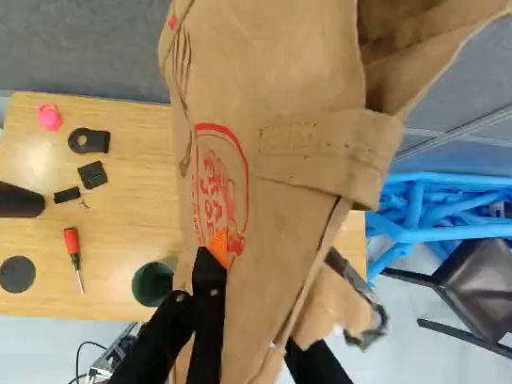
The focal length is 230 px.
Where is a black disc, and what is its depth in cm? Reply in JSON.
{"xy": [18, 271], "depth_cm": 57.6}
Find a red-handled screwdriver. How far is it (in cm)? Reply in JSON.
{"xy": [71, 233], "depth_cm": 57.6}
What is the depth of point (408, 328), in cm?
131.9
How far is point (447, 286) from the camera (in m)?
0.957
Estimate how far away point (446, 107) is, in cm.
64.8
